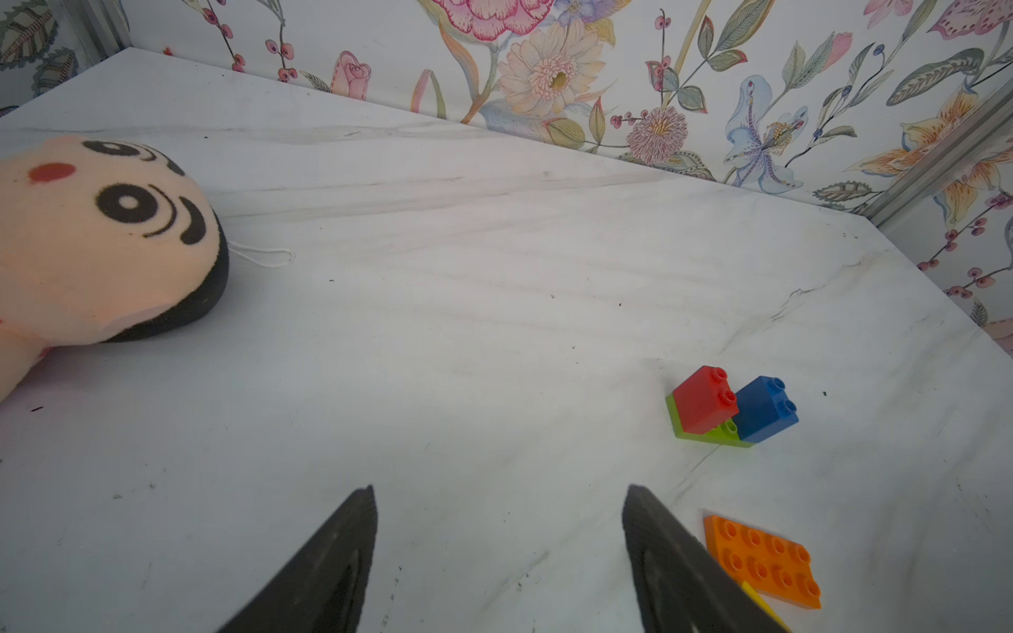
Planning a pinch grasp on the red lego brick at pixel [705, 399]: how wide is it (centimetres)? Just the number. 4.1
Q: distance between the orange brick at pixel [761, 559] and the lime green brick at pixel [726, 433] (centimetres)? Just the number. 7.5
What's the distance from my viewpoint to the lime green brick at pixel [726, 433] (centimetres)? Just the number. 26.6
